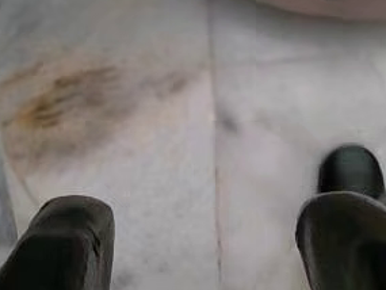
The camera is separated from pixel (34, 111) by 63.9cm.
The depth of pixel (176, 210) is 61.7cm.
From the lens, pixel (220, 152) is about 62.4cm away.
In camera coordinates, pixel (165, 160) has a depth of 62.9cm.
